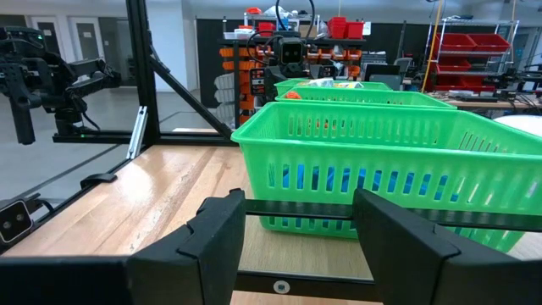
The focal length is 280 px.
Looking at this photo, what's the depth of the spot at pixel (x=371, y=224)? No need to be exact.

9 centimetres

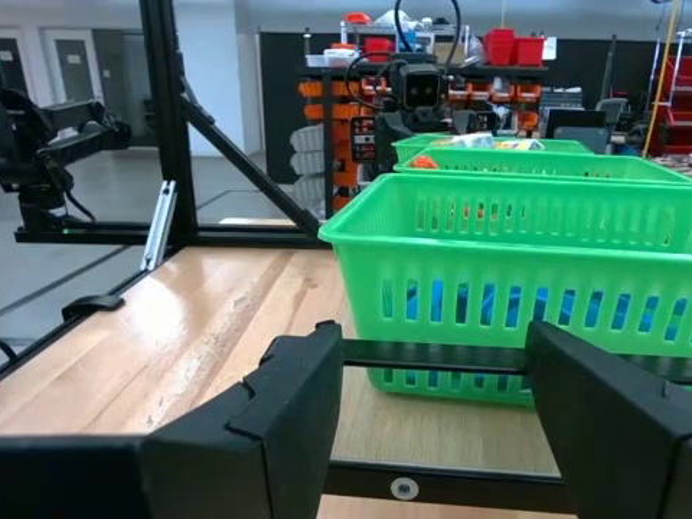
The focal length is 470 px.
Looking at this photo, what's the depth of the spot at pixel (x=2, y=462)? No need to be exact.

4 centimetres

